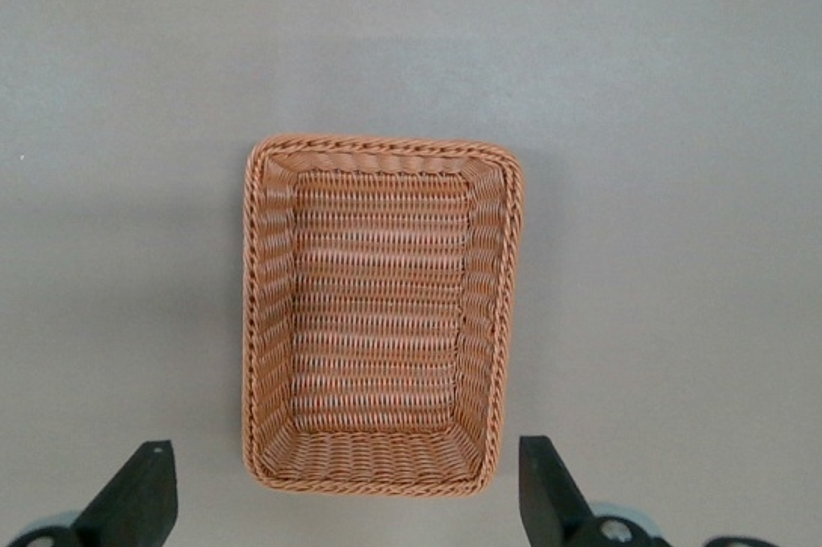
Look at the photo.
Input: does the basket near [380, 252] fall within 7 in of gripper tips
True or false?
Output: False
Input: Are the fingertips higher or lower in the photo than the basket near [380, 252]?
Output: Lower
